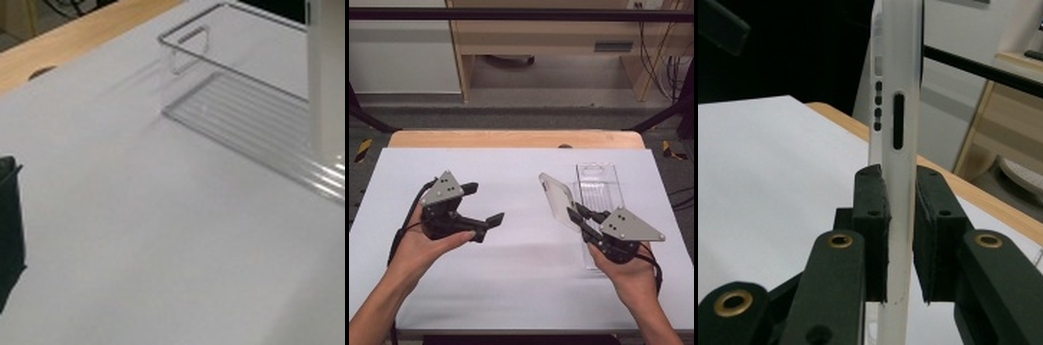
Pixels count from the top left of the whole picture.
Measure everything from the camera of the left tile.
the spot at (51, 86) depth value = 449 millimetres
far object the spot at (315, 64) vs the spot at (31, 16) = the spot at (31, 16)
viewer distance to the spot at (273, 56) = 493 millimetres
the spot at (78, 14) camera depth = 1755 millimetres
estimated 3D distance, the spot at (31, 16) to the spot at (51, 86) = 1324 millimetres
